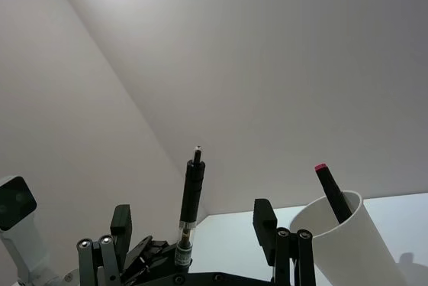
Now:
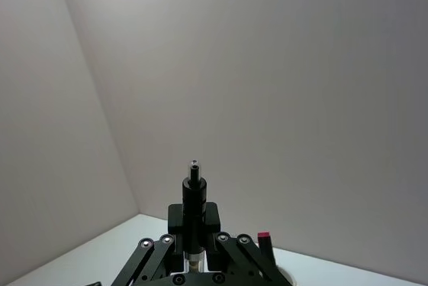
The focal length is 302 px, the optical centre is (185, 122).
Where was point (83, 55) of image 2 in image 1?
[120, 83]
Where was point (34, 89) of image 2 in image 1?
[87, 122]
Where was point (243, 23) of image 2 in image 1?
[251, 0]
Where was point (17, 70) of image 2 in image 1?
[69, 110]
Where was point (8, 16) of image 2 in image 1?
[52, 66]
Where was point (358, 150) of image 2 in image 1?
[391, 75]
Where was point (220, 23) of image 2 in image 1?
[231, 8]
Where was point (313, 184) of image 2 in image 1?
[361, 125]
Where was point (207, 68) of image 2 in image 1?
[230, 53]
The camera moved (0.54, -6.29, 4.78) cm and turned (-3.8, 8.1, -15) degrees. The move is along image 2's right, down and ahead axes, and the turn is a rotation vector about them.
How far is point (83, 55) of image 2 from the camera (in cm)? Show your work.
Same point in image 1: (120, 83)
Lens distortion: small
Without the rotation = (120, 83) rotated by (3.8, -8.1, 15) degrees = (89, 39)
Disparity in y = 39 - 55 = -16 px
Pixels from centre = 39 - 122 = -83 px
Depth = (focal length * move down - pixels from centre * move ahead) / disparity = (302 * (-6.29) - (-83) * 4.78) / (-16) = (-1899.58 - (-396.74)) / (-16) = -1502.84 / (-16) = 93.9 cm
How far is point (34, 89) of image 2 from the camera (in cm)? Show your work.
Same point in image 1: (87, 122)
Lens distortion: small
Without the rotation = (87, 122) rotated by (3.8, -8.1, 15) degrees = (43, 69)
Disparity in y = 69 - 89 = -20 px
Pixels from centre = 69 - 122 = -53 px
Depth = (focal length * move down - pixels from centre * move ahead) / disparity = (302 * (-6.29) - (-53) * 4.78) / (-20) = (-1899.58 - (-253.34)) / (-20) = -1646.24 / (-20) = 82.3 cm
